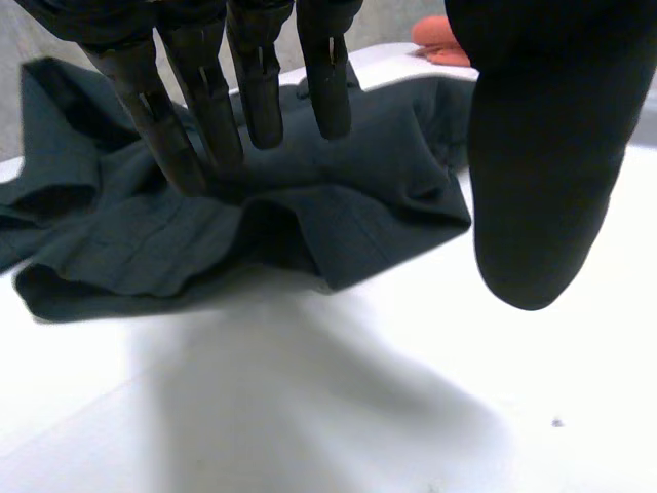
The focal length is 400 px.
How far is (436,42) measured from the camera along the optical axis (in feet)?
1.929

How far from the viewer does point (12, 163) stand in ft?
1.733

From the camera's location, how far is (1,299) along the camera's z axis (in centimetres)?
24.5

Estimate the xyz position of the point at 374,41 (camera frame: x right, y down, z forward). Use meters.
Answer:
(0.098, -0.459, 0.883)

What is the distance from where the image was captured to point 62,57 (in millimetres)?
548

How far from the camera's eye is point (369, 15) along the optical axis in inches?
33.49

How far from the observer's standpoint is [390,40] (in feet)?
2.992

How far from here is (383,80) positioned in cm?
56.6

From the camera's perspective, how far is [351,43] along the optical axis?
845 mm

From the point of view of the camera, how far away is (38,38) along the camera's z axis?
52.6 centimetres
